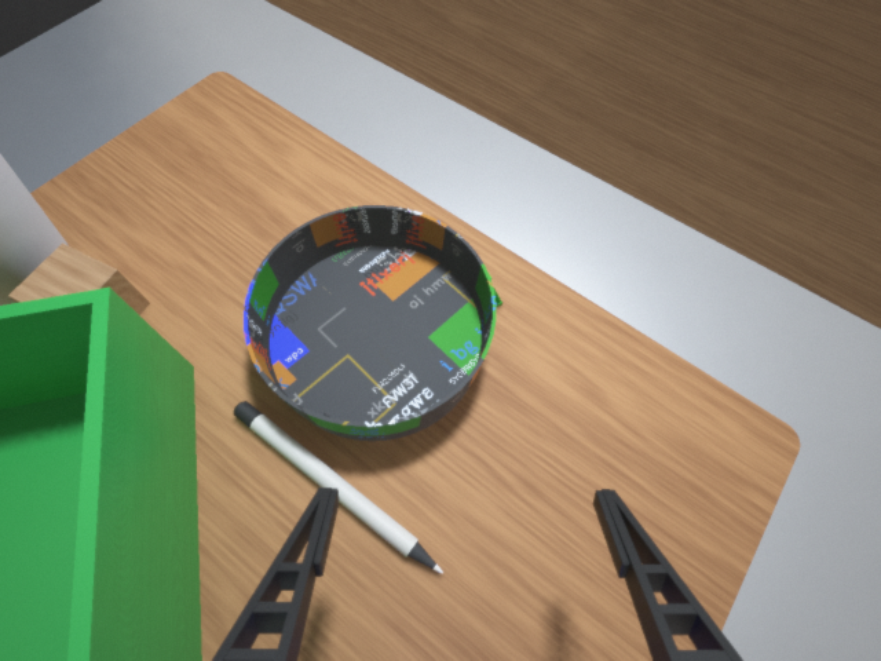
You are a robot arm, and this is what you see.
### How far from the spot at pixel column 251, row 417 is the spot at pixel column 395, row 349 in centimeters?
7 centimetres

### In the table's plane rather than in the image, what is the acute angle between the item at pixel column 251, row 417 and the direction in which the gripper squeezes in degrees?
36 deg

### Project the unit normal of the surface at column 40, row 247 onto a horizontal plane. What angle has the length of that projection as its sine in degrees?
82 deg

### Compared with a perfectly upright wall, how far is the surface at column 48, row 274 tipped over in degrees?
90 deg

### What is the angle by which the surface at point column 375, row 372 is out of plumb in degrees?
90 deg

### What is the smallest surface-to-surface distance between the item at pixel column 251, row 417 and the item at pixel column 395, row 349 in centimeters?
1 centimetre

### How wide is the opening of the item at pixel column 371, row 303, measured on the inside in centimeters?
11 centimetres

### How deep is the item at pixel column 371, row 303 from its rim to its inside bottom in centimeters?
3 centimetres

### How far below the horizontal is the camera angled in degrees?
64 deg

